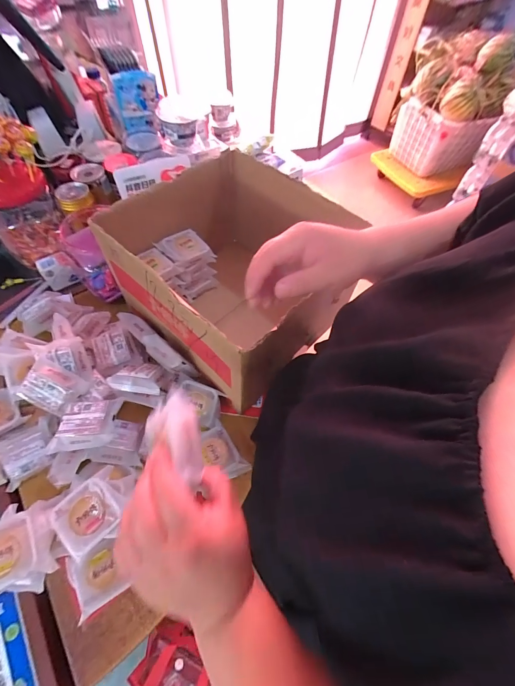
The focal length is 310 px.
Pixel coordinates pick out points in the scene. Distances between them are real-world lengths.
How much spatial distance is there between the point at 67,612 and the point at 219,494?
12.53 inches

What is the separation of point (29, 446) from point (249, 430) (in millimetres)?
333

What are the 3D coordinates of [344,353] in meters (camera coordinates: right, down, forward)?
(0.070, 0.009, 0.247)

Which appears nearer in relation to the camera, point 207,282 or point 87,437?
point 87,437

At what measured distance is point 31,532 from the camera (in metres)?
0.362

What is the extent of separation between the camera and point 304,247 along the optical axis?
297 millimetres

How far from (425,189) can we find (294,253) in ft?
8.673

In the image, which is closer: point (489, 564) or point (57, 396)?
point (489, 564)

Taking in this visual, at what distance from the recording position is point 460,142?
208.7cm

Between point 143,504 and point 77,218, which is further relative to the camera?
point 77,218

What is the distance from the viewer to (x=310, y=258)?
0.974 ft

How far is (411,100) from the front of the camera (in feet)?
7.176

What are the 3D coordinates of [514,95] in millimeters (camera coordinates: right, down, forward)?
(1338, -1292, 1598)

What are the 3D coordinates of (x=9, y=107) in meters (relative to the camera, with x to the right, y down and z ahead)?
(-0.513, -0.486, 0.634)

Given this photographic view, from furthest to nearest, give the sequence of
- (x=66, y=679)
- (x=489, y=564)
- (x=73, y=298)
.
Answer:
(x=73, y=298) > (x=66, y=679) > (x=489, y=564)

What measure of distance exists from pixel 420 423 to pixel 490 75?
8.677 feet

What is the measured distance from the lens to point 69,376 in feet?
1.492

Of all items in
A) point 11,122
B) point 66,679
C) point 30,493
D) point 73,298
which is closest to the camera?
point 66,679

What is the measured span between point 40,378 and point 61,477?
14.1cm

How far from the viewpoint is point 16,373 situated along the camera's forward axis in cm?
47.5

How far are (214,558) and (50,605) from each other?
13.47 inches

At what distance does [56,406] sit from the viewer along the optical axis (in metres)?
0.456

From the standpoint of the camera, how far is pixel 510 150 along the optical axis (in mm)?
1472
